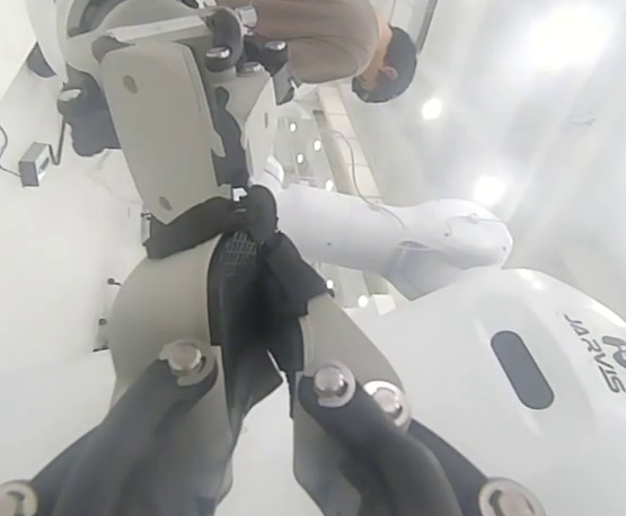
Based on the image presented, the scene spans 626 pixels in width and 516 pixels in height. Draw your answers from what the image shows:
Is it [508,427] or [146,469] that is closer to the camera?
[146,469]

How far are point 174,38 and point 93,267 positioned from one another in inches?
106.28

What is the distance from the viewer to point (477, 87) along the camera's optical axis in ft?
17.490

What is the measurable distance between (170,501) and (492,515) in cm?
5.3

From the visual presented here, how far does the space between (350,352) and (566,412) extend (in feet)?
1.017

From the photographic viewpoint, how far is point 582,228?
13.648 ft

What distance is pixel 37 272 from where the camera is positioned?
2.092 metres

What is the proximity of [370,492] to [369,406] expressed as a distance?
0.016 meters

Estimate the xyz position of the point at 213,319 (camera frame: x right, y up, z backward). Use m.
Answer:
(-0.024, -0.014, -0.114)

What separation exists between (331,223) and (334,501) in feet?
1.614

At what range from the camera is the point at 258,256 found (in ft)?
0.460

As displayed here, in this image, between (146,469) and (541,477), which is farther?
(541,477)

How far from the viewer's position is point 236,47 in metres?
0.171

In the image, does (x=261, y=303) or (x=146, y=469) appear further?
(x=261, y=303)

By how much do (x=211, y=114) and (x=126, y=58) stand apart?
0.031m

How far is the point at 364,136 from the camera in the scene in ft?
22.663

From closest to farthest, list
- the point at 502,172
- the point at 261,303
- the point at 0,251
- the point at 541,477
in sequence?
the point at 261,303 < the point at 541,477 < the point at 0,251 < the point at 502,172

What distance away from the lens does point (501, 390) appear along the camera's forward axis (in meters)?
0.380

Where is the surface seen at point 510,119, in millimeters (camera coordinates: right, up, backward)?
(1784, 1279, -4808)

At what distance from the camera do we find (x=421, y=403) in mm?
386

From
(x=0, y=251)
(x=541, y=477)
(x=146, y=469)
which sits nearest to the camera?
(x=146, y=469)

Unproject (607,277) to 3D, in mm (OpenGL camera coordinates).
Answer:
(2178, -145, -3998)

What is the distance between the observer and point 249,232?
0.141m
